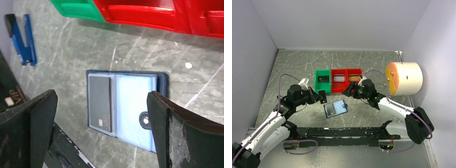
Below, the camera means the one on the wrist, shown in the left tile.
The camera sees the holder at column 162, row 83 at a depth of 0.232 metres.
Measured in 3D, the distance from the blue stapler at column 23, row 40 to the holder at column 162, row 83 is 0.417 metres.
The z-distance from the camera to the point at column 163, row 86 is 0.231 metres.
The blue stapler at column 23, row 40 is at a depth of 0.500 metres.
